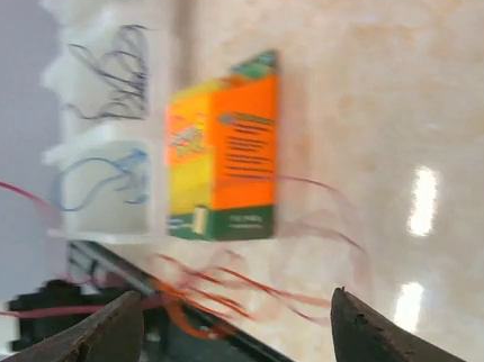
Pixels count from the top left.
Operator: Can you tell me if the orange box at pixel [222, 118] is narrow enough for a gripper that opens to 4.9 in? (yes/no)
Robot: Yes
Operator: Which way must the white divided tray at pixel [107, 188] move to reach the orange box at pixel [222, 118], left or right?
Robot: right
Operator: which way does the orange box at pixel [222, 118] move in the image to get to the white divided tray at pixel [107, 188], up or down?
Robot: down
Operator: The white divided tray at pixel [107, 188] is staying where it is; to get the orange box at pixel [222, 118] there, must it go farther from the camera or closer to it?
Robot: farther
